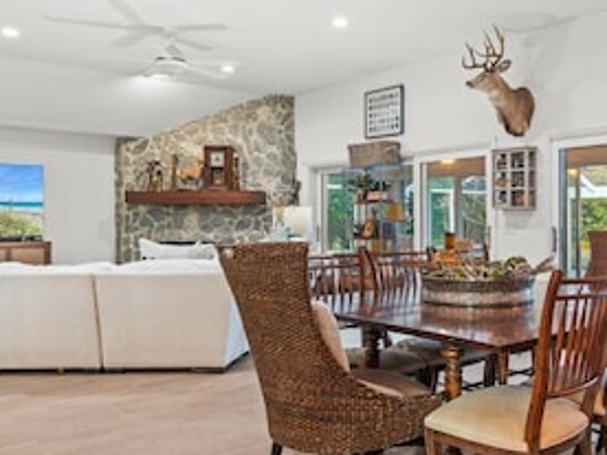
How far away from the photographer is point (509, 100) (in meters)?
5.35

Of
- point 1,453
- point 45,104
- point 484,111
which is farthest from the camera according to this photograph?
point 45,104

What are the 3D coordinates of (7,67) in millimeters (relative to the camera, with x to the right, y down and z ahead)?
(-2981, -1695, 7593)

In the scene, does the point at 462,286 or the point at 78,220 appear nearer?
the point at 462,286

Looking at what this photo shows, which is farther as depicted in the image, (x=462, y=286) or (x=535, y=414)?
(x=462, y=286)

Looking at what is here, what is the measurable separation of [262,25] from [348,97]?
2.12 m

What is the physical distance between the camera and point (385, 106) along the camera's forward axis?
724cm

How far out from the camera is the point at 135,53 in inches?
282

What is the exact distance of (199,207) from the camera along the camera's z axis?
9271 mm

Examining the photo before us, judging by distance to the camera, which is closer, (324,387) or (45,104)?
(324,387)

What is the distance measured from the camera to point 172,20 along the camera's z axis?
19.8 ft

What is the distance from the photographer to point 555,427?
2063mm

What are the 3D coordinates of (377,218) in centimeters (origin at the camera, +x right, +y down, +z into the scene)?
(90, -11, 763)

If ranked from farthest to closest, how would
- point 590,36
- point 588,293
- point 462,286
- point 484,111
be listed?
point 484,111 > point 590,36 > point 462,286 > point 588,293

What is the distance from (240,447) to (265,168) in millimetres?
6028

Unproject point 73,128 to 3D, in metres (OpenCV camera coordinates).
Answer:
(-2.70, -1.23, 8.75)

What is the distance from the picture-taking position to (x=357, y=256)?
3714 mm

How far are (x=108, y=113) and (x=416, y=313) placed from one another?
6671 millimetres

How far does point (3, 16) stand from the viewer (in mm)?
6167

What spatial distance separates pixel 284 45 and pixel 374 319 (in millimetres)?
4545

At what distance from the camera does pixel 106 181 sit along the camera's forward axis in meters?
9.20

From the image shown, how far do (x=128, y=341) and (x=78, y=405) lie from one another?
79 centimetres

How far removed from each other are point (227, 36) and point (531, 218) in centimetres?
334
